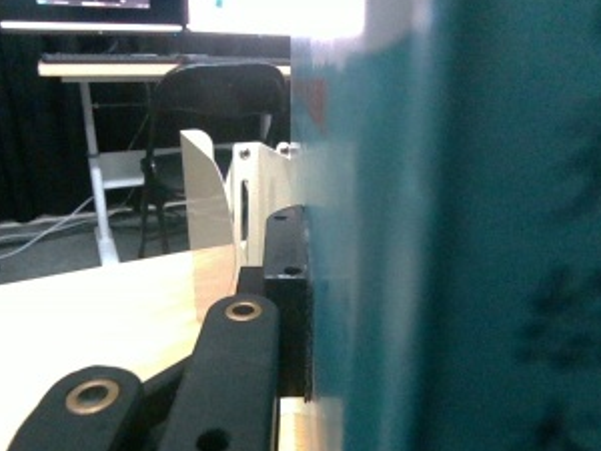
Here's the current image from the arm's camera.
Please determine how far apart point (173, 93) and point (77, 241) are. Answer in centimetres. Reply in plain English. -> Point (77, 241) lies at a distance from point (173, 93) of about 98.3 cm.
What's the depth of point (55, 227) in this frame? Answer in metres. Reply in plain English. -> The range from the camera to point (55, 227) is 1.897 m.
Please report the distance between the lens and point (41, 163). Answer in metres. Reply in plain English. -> Relative to the camera, point (41, 163) sits at a depth of 1.861 m.
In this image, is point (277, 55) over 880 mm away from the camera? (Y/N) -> Y
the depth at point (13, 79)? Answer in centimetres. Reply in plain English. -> Relative to the camera, point (13, 79) sits at a depth of 170.0 cm.
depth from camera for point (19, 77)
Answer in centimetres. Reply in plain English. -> The range from the camera to point (19, 77) is 170.8 cm.
